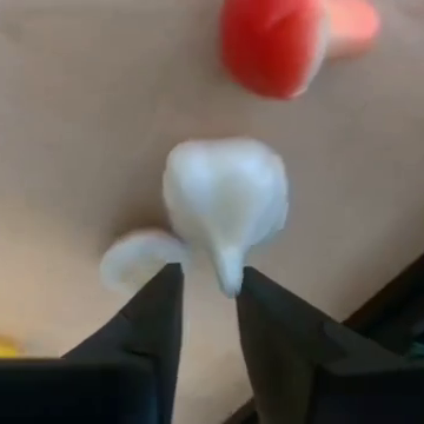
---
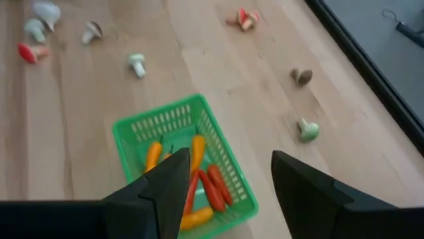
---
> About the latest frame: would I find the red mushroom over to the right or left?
left
